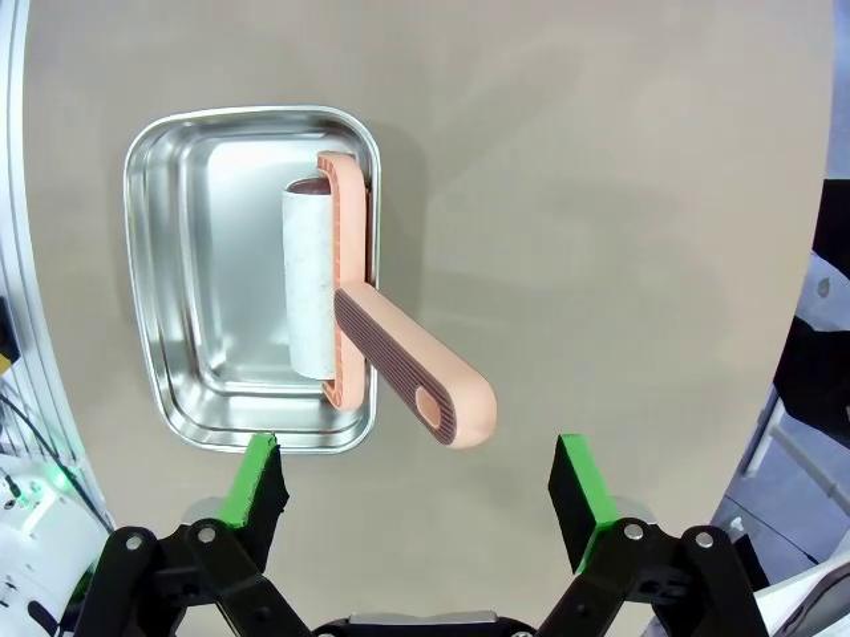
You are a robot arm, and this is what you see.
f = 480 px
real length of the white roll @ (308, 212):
10.5 centimetres
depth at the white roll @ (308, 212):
22.1 centimetres
